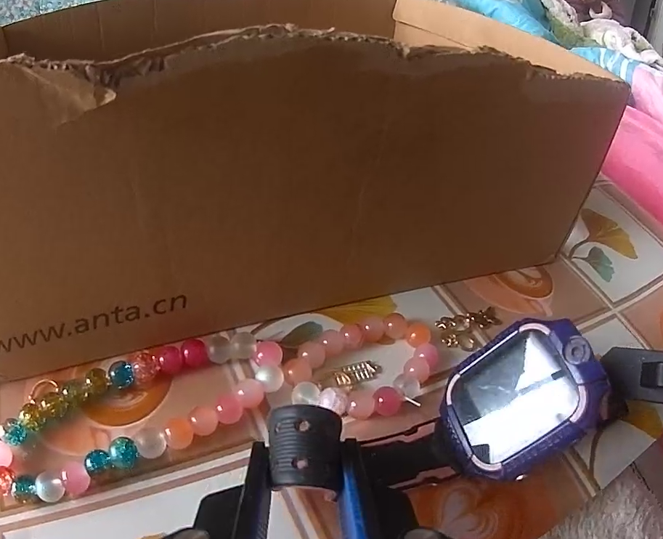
the surface at 33,108 depth (mm):
92
farther object (the surface at 148,349 | the surface at 165,221):
surface at 148,349
camera-to-surface at 566,307 distance (mm):
209
d(the surface at 110,70, the surface at 165,221) (mm):
52
closer one (the surface at 110,70, the surface at 173,235):
surface at 110,70
depth at the surface at 654,316 (mm):
214
